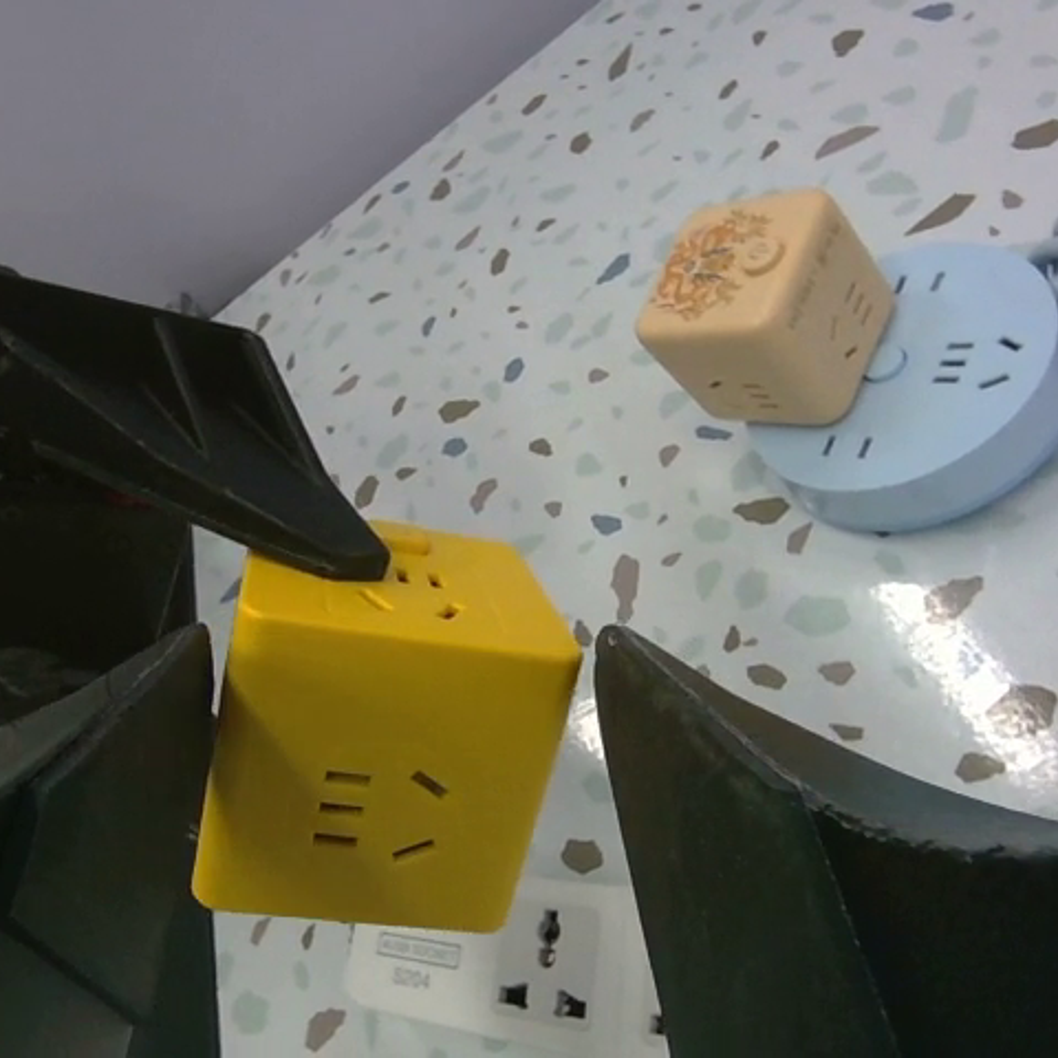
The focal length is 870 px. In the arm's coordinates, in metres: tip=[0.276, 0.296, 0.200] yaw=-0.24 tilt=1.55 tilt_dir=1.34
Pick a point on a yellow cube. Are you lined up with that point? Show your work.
Yellow cube: pixel (395, 710)
Spot straight below the gripper: (401, 646)
Gap right in the image: about -0.001 m
Gap up in the image: about -0.013 m
Image right, in the arm's axes = (cos(yaw), sin(yaw)) = (cos(-0.24), sin(-0.24)) = (0.971, -0.238)
Image up, in the arm's axes = (-sin(yaw), cos(yaw)) = (0.238, 0.971)
Move = gap right * image right + gap up * image up = -0.001 * (0.971, -0.238) + (-0.013) * (0.238, 0.971) = (-0.004, -0.012) m
New position = tip + move = (0.276, 0.296) + (-0.004, -0.012) = (0.272, 0.284) m
Length of the move = sqrt((-0.004)^2 + (-0.012)^2) = 0.013 m
Lined up (within 0.02 m)? 0.013 < 0.02, so yes
